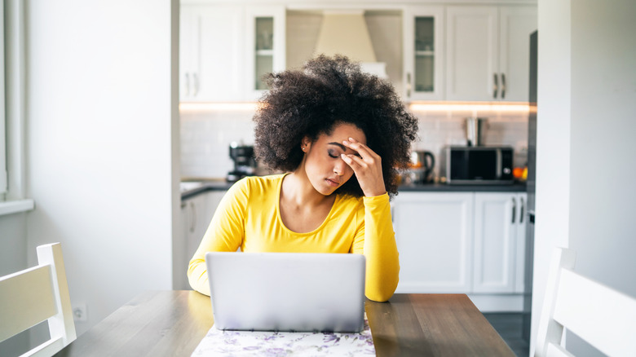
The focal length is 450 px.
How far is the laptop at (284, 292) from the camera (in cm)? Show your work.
Opposite edges: (210, 292), (365, 292)
Physical size ≈ 28.7 cm
Size in the image = 365 − 210 = 155 px
Depth = focal length × physical size ÷ size in the image = 450 × 28.7 ÷ 155 = 83.3 cm
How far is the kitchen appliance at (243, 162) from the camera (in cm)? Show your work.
Opposite edges: (234, 142), (234, 182)
Physical size ≈ 31.8 cm
Size in the image = 182 − 142 = 40 px
Depth = focal length × physical size ÷ size in the image = 450 × 31.8 ÷ 40 = 357.8 cm
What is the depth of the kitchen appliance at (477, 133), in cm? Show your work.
Opposite edges: (476, 117), (476, 146)
Physical size ≈ 23.4 cm
Size in the image = 146 − 117 = 29 px
Depth = focal length × physical size ÷ size in the image = 450 × 23.4 ÷ 29 = 363.1 cm
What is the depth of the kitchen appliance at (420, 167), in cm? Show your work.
Opposite edges: (418, 150), (418, 183)
Physical size ≈ 26.5 cm
Size in the image = 183 − 150 = 33 px
Depth = focal length × physical size ÷ size in the image = 450 × 26.5 ÷ 33 = 361.4 cm
